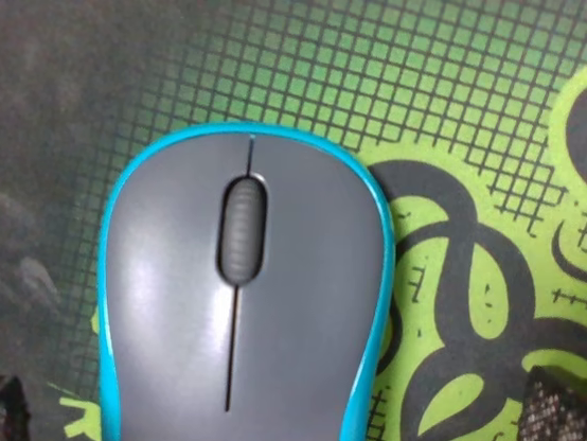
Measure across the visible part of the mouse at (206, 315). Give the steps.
True size ≈ 5.3 cm
Endpoints: (99, 315), (388, 315)
Apparent size = 388 - 99 = 289 px
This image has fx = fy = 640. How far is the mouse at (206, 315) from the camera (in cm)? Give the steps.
Depth = focal length * true size / apparent size = 640 * 5.3 / 289 = 11.7 cm
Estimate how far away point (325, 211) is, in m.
0.114
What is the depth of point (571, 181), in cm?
13.4
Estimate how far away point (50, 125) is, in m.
0.136
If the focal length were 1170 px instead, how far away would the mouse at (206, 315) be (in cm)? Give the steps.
Depth = focal length * true size / apparent size = 1170 * 5.3 / 289 = 21.5 cm
